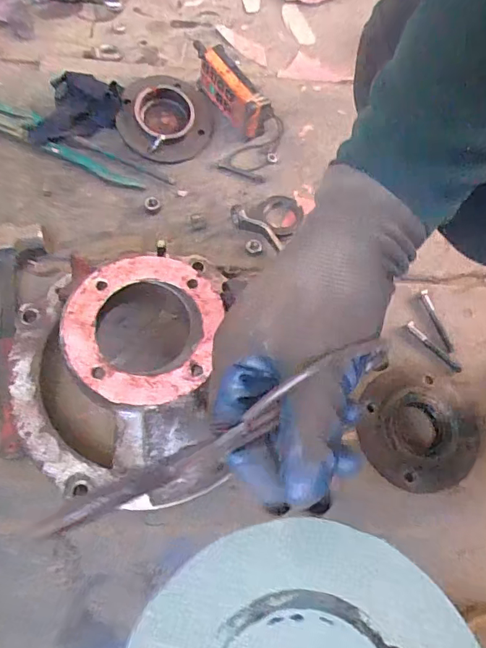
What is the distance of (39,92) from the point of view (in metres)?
0.833

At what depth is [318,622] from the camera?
0.203 m

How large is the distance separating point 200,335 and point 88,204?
38.4 centimetres

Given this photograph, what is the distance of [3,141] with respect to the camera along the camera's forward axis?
2.524 feet

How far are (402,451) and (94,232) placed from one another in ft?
1.793

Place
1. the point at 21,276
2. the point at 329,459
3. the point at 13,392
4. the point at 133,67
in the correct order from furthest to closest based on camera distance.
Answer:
the point at 133,67 > the point at 21,276 > the point at 13,392 > the point at 329,459

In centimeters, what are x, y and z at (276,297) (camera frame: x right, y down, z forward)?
(1.6, -1.3, 23.1)

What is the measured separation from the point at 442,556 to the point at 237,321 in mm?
468

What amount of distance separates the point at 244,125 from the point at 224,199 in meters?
0.139

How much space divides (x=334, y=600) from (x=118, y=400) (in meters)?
0.283

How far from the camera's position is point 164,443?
0.463m

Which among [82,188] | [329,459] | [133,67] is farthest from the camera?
[133,67]

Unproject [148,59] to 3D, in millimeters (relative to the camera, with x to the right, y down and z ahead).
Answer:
(-180, -503, 887)

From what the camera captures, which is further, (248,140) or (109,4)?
(109,4)

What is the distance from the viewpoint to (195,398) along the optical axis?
0.463 m

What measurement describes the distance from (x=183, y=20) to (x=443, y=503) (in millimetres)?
1011

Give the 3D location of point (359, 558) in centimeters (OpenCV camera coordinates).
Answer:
(5.3, 10.7, 21.4)

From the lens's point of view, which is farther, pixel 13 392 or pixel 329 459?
pixel 13 392

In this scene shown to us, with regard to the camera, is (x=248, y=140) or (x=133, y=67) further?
(x=133, y=67)

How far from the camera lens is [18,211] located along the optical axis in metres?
0.727

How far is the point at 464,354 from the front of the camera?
2.134ft

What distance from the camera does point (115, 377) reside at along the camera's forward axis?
0.442 metres

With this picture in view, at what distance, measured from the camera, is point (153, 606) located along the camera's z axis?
20.5 cm
